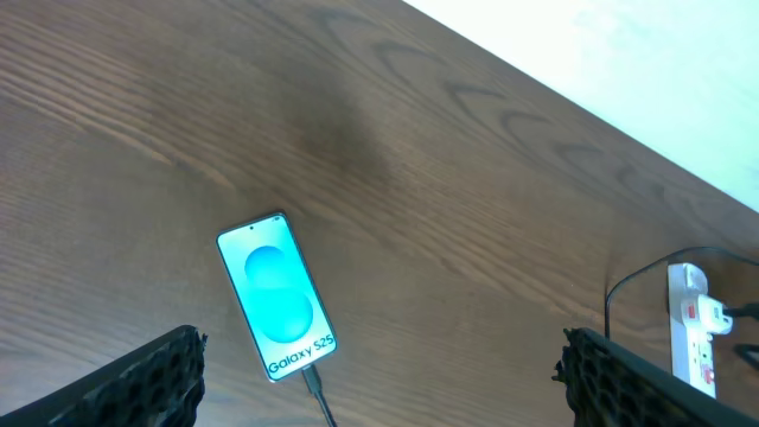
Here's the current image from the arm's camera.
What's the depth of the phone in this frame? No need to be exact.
364 mm
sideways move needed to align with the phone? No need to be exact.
left 106 mm
